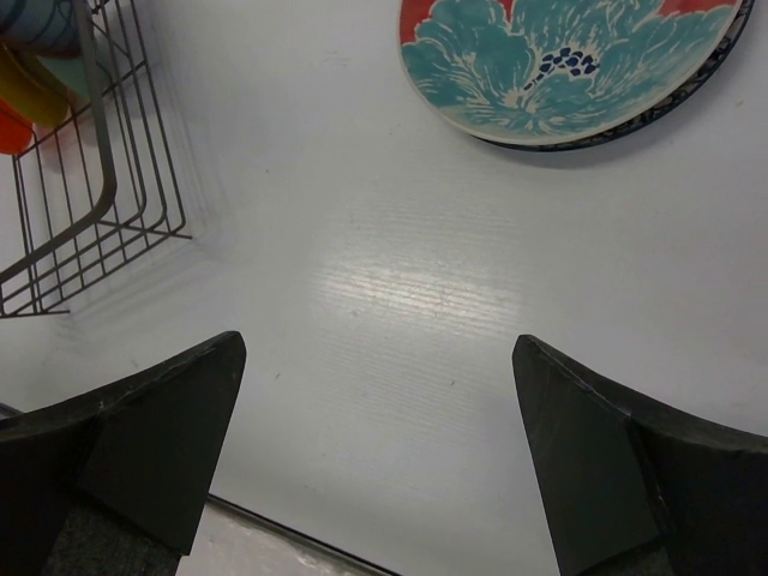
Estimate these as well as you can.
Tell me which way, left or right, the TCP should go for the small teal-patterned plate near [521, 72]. I'd say right.
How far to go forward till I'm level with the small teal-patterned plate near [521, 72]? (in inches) About 9.2in along the axis.
